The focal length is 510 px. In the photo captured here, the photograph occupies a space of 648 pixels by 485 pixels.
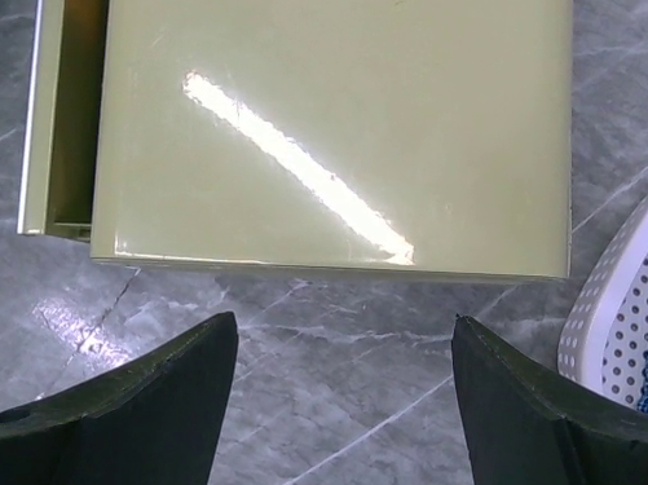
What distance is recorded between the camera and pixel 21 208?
270 millimetres

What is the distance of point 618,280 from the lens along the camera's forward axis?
251mm

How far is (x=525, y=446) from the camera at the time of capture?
7.9 centimetres

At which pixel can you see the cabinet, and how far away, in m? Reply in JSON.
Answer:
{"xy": [336, 110], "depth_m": 0.152}

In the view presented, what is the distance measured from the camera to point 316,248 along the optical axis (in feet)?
0.486

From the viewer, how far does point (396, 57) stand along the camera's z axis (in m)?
0.151

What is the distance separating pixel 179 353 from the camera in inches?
4.33

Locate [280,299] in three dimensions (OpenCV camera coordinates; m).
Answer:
(-0.029, 0.038, 0.338)

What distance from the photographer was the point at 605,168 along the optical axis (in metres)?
0.347

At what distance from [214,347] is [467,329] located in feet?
0.210

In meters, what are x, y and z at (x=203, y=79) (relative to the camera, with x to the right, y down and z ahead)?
(-0.036, -0.049, 0.158)

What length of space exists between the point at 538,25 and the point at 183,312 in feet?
0.876

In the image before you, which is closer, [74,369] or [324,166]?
[324,166]

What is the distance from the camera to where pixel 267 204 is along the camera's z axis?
0.152m

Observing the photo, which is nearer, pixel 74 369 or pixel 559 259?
pixel 559 259

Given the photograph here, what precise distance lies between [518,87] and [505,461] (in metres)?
0.106

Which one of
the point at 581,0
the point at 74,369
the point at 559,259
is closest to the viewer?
the point at 559,259

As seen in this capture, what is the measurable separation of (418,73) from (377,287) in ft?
0.671
